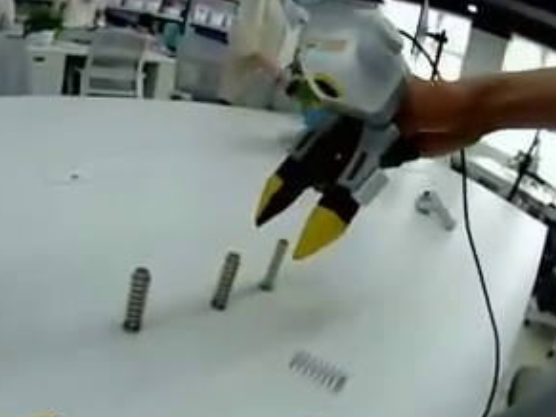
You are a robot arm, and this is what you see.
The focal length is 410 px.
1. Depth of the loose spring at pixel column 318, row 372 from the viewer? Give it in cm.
33.3
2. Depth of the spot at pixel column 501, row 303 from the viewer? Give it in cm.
61.5
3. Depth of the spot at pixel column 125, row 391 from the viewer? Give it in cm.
24.7
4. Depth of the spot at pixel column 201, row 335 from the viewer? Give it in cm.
32.9
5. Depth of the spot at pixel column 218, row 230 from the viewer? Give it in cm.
52.2
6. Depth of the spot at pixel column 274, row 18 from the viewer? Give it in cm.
161.1
